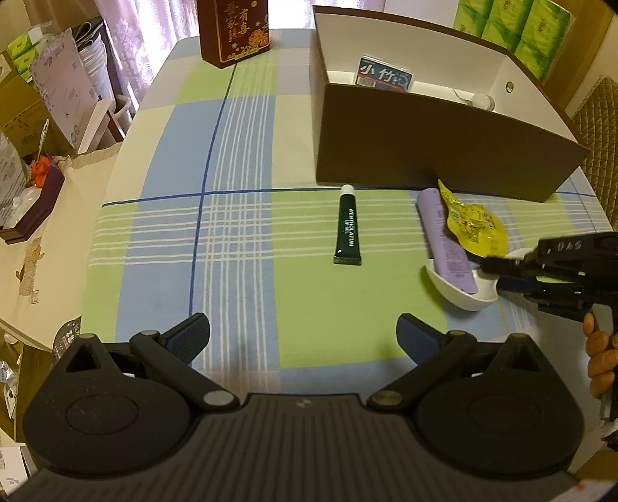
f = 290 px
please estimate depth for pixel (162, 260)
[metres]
0.245
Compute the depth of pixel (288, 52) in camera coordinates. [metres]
0.429
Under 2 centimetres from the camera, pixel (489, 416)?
nope
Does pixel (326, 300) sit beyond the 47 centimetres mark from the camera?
nope
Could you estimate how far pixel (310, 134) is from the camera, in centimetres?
32.5
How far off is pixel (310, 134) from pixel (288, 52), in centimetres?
23.7
